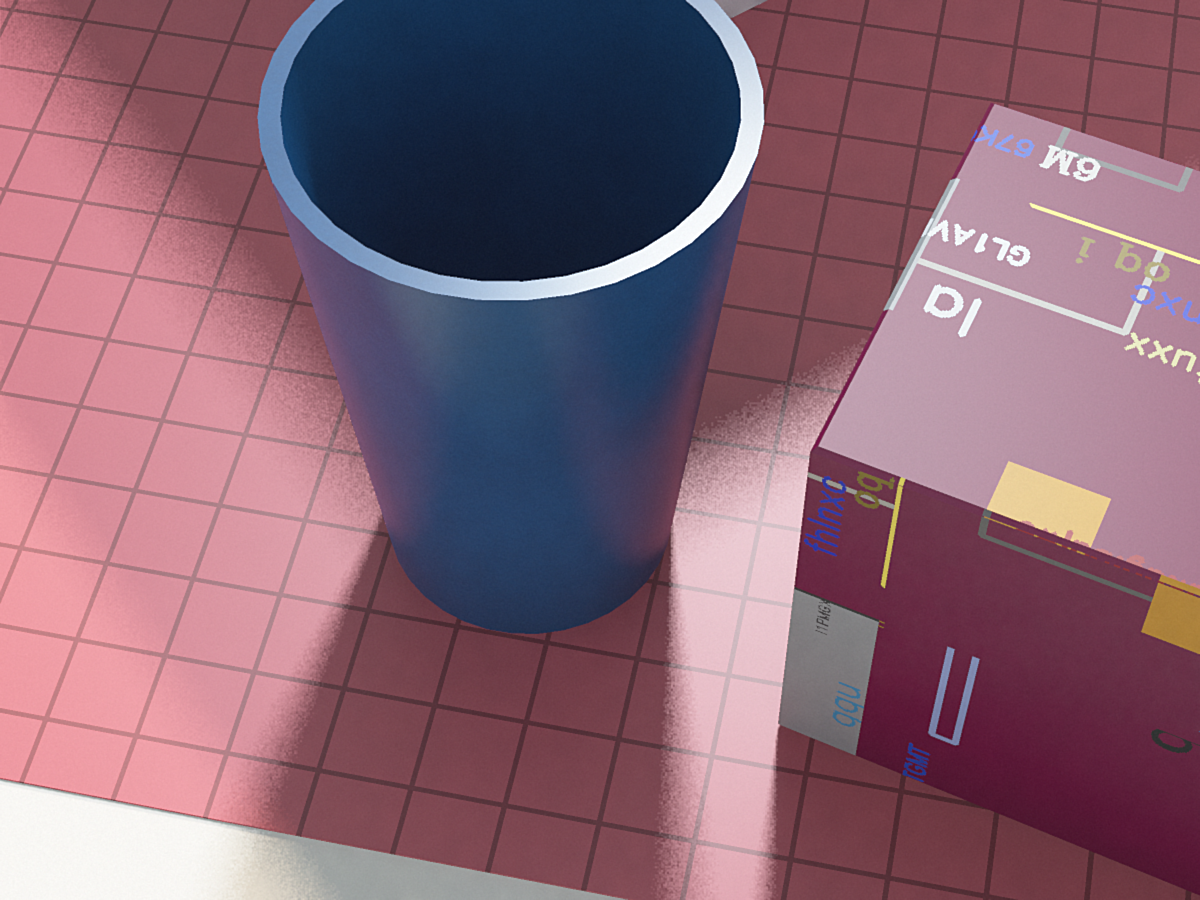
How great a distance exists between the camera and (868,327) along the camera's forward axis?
425 mm

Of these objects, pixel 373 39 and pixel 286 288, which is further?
pixel 286 288

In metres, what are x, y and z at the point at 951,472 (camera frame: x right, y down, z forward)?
(0.046, 0.003, 0.315)

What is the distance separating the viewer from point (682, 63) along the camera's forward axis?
1.121 ft

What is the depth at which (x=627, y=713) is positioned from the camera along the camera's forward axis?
0.380m

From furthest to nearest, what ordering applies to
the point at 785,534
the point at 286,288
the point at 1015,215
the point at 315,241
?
1. the point at 286,288
2. the point at 785,534
3. the point at 1015,215
4. the point at 315,241

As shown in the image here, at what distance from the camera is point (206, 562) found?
39.7 centimetres

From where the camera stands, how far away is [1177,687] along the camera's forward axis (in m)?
0.322

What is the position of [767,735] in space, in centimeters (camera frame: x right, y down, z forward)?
(2.6, 4.5, 37.8)

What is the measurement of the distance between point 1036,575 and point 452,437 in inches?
3.24

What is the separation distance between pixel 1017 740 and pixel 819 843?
37 millimetres

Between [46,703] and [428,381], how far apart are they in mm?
100

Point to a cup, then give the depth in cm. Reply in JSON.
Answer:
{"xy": [517, 182], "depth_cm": 37.4}

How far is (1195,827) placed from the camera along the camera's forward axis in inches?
13.67

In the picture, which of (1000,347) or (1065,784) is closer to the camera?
(1000,347)

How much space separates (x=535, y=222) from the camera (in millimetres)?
380

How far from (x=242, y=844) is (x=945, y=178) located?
7.07 inches

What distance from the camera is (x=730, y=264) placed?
1.098 feet
